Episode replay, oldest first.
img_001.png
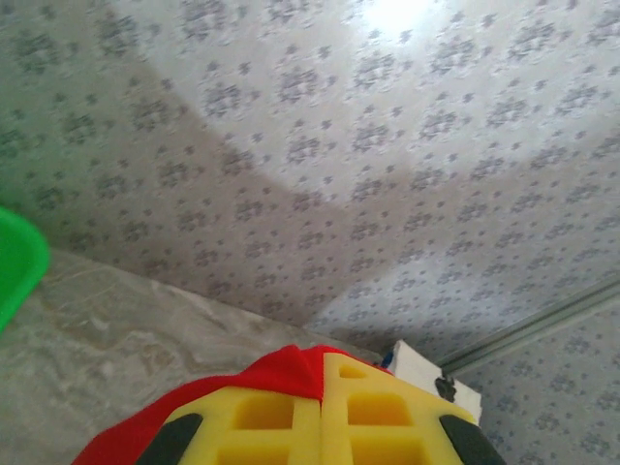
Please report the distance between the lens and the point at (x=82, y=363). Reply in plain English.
Seen from the camera, the point at (x=82, y=363) lies at a depth of 50.7 centimeters.
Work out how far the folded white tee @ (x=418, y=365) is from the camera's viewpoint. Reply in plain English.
The folded white tee @ (x=418, y=365) sits 81.3 centimeters from the camera.
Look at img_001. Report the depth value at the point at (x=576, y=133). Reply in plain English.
Seen from the camera, the point at (x=576, y=133) lies at a depth of 50.6 centimeters.
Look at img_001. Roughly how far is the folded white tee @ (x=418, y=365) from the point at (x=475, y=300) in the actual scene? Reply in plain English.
Straight-line distance, the folded white tee @ (x=418, y=365) to the point at (x=475, y=300): 18.3 centimeters.
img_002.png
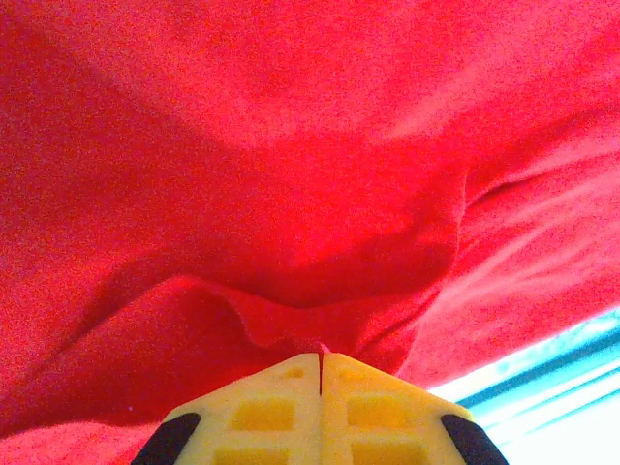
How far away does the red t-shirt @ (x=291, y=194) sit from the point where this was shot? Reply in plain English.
From where the picture was taken, the red t-shirt @ (x=291, y=194) is about 12.9 centimeters away.
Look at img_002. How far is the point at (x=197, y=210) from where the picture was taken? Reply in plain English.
The camera is separated from the point at (x=197, y=210) by 12.1 centimeters.
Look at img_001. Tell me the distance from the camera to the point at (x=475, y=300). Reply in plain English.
The distance from the camera to the point at (x=475, y=300) is 79.7 centimeters.
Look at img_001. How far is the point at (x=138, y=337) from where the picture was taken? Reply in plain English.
The photo places the point at (x=138, y=337) at a depth of 57.6 centimeters.
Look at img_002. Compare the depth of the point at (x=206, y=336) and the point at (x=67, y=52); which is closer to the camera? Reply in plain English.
For the point at (x=206, y=336) versus the point at (x=67, y=52), closer to the camera is the point at (x=67, y=52).
